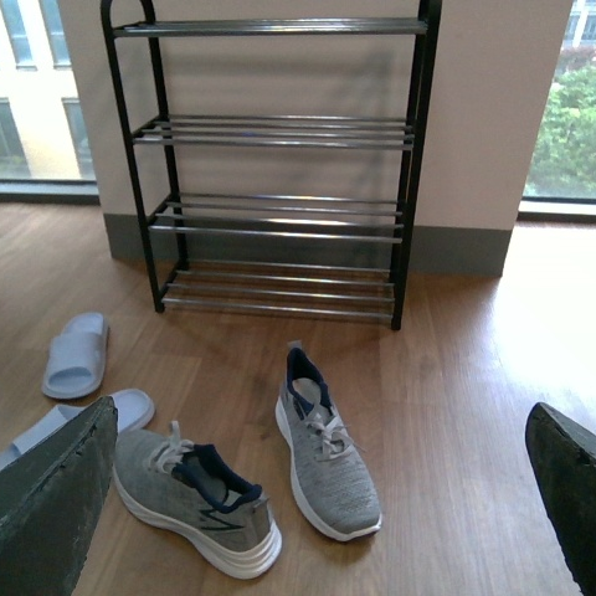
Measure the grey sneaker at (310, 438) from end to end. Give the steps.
Physical span ≈ 22.0 cm
Edge pixels: (285, 382), (354, 537)
Span in pixels = √((354 − 285)² + (537 − 382)²) = 170 px
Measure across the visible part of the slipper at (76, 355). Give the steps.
Physical span ≈ 9.4 cm
Edge pixels: (50, 351), (104, 360)
Span in pixels = √((104 − 50)² + (360 − 351)²) = 55 px
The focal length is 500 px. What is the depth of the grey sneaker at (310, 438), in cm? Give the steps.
Distance from the camera = focal length × physical span / span in pixels = 500 × 22.0 / 170 = 64.7 cm
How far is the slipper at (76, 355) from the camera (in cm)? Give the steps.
Distance from the camera = focal length × physical span / span in pixels = 500 × 9.4 / 55 = 85.5 cm
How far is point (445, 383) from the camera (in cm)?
84.3
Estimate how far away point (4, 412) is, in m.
0.803
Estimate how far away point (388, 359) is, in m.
0.896
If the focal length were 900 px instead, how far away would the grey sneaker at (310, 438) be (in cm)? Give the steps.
Distance from the camera = focal length × physical span / span in pixels = 900 × 22.0 / 170 = 116.5 cm
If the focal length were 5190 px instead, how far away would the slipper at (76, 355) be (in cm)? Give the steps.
Distance from the camera = focal length × physical span / span in pixels = 5190 × 9.4 / 55 = 887.0 cm
